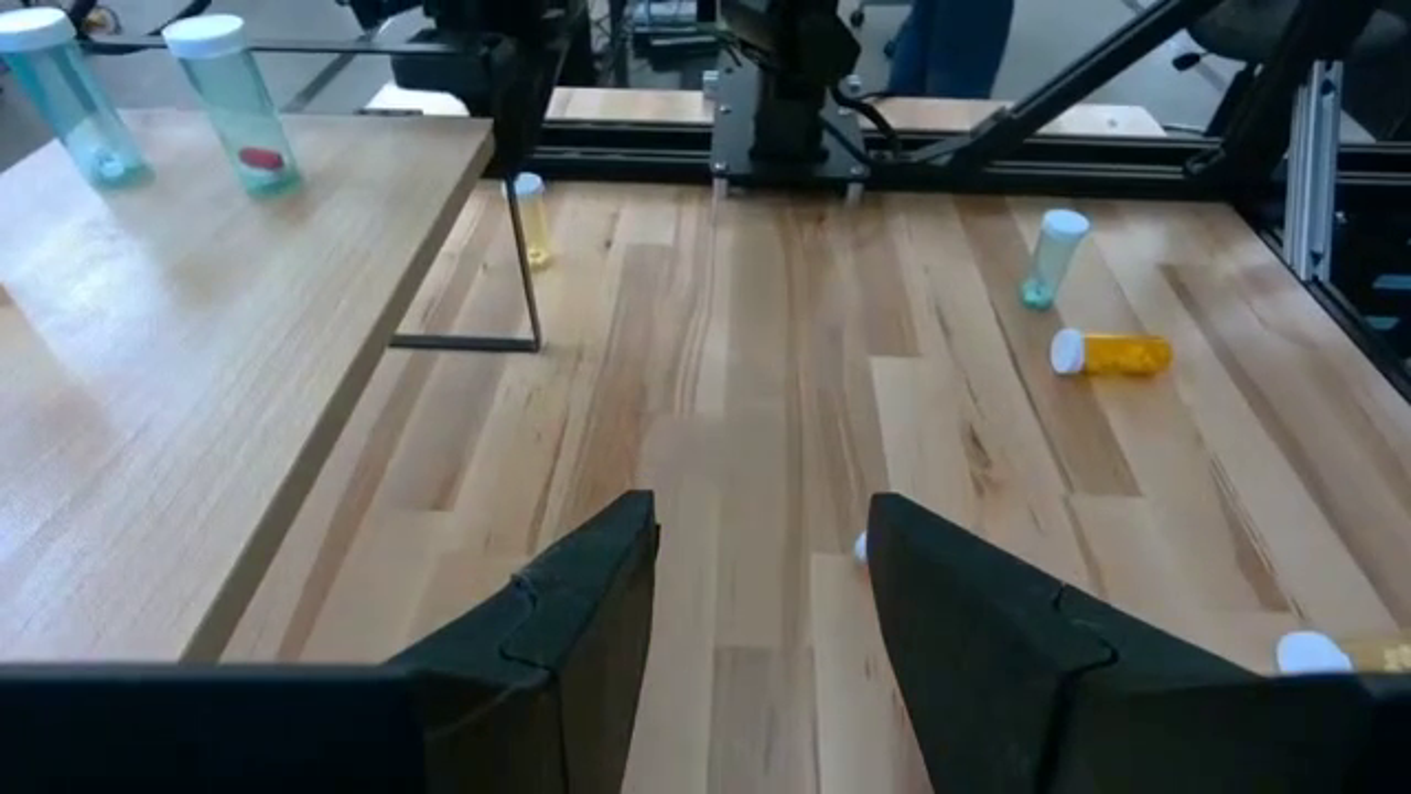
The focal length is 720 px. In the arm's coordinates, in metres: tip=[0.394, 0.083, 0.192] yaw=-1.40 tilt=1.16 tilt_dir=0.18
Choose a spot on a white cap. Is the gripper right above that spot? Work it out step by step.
White cap: pixel (203, 36)
Where the gripper would land: below the image
Offset right in the image ≈ -0.188 m
Offset up in the image ≈ 0.202 m
Image right, in the arm's axes = (cos(yaw), sin(yaw)) = (cos(-1.40), sin(-1.40)) = (0.170, -0.985)
Image up, in the arm's axes = (-sin(yaw), cos(yaw)) = (0.985, 0.170)
Move = offset right · image right + offset up · image up = -0.188 · (0.170, -0.985) + 0.202 · (0.985, 0.170) = (0.167, 0.220) m
Goal = tip + move = (0.394, 0.083) + (0.167, 0.220) = (0.561, 0.303) m
Distance to move = √(0.167² + 0.220²) = 0.276 m
Lined up (within 0.02 m)? 0.276 ≥ 0.02, so no
